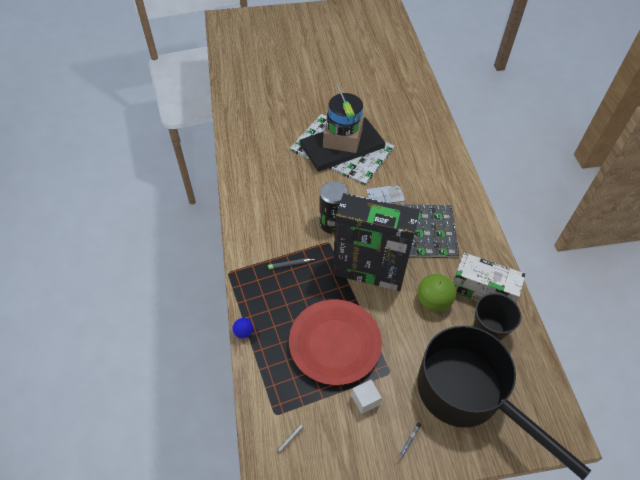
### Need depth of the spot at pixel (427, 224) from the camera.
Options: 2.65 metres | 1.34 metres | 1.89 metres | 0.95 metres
1.34 metres

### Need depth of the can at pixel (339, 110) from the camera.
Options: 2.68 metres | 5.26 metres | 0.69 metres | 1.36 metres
1.36 metres

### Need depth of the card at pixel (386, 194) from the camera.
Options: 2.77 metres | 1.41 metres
1.41 metres

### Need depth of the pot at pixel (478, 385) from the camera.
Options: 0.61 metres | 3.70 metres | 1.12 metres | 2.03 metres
1.12 metres

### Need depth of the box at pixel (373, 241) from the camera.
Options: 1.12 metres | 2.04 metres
1.12 metres

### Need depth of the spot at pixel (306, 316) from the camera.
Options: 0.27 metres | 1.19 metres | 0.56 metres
1.19 metres

